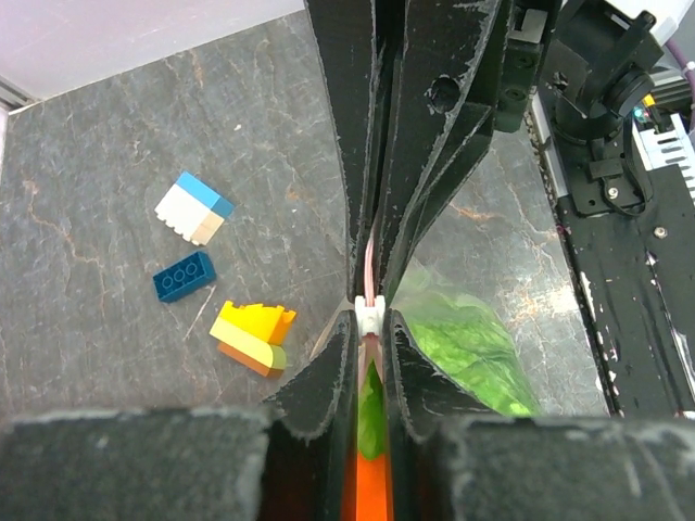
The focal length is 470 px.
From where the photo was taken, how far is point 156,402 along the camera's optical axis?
52.1cm

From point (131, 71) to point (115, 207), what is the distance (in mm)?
209

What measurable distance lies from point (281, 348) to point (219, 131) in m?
0.289

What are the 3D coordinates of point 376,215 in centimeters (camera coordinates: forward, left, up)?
(14.4, -0.9, 1.4)

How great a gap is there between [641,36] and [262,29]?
46.8 centimetres

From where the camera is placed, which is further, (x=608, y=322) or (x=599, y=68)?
(x=608, y=322)

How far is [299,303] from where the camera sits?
50.1 cm

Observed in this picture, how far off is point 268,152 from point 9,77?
0.461 meters

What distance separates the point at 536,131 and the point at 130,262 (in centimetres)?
49.0

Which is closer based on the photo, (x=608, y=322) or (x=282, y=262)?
(x=608, y=322)

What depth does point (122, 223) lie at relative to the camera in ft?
1.983

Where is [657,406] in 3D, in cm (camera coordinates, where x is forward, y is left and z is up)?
(37.5, -26.0, -12.3)

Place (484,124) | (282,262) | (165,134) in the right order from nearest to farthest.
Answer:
(484,124) < (282,262) < (165,134)

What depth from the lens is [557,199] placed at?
0.448m

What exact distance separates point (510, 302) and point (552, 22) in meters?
0.331

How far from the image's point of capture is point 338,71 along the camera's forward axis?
0.410 ft

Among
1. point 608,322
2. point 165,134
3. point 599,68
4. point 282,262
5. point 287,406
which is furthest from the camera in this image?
point 165,134

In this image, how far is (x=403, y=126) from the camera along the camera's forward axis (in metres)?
0.125

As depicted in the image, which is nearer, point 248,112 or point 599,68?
point 599,68

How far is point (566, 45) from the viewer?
13.52 inches

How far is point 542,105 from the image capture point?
1.541 ft

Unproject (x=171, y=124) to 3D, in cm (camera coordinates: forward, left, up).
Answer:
(62.6, 22.9, 17.8)

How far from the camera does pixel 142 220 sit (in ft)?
1.954
